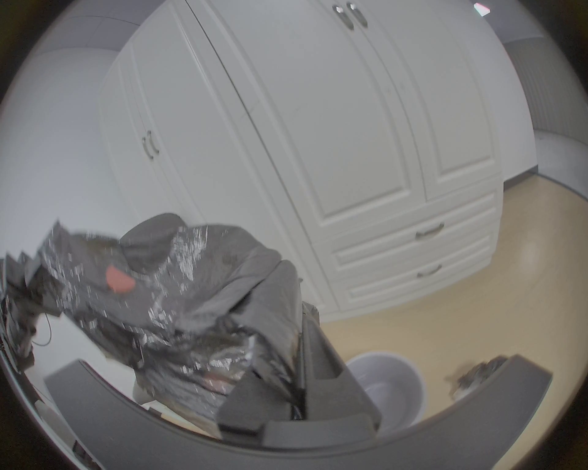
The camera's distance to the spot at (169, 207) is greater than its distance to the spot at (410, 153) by 192 millimeters.
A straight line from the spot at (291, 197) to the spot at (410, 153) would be 373 millimeters long.
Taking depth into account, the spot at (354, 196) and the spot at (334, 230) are 121 millimeters apart.
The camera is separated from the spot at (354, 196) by 434 millimeters.
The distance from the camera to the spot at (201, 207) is 521 millimeters.
